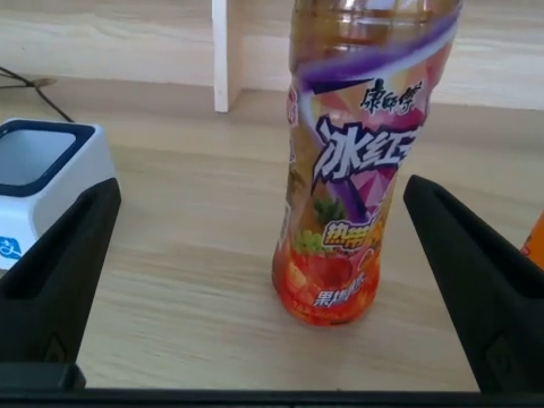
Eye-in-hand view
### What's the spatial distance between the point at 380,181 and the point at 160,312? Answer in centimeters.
Straight line: 15.1 cm.

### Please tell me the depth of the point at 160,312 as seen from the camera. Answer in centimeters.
22.6 cm, roughly.

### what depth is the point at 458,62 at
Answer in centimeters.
Its depth is about 50.0 cm.

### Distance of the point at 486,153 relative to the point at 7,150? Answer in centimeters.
45.6 cm or so.

